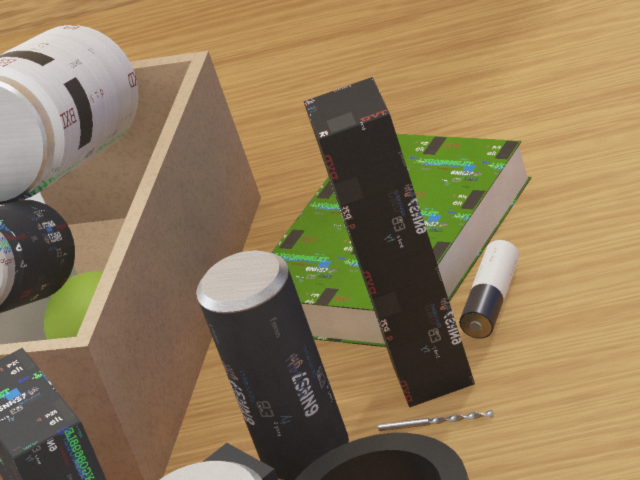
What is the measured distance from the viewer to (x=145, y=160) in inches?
65.92

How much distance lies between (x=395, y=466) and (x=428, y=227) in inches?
9.03

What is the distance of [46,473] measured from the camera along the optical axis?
4.126ft

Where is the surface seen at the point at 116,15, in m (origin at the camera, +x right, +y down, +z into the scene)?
(-0.160, -0.176, 1.957)

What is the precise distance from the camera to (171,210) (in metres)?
1.530

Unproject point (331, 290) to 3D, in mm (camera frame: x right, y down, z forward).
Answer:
(7, 31, 1525)

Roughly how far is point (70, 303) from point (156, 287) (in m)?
0.066

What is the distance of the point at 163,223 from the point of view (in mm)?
1515

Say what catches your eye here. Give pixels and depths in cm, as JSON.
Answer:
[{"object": "box", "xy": [390, 240], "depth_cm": 139.6}, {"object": "can", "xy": [271, 360], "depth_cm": 137.9}]

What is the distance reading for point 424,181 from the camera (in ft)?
5.227

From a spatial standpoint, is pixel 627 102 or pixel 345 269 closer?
pixel 345 269

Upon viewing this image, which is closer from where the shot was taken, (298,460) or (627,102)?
(298,460)

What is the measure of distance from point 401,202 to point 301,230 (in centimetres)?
21.2

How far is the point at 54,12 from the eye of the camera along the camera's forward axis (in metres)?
1.970

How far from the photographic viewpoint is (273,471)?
138.1cm

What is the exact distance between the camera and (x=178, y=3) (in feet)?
6.378

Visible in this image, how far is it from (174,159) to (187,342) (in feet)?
0.373

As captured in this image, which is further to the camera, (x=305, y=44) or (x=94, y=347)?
(x=305, y=44)
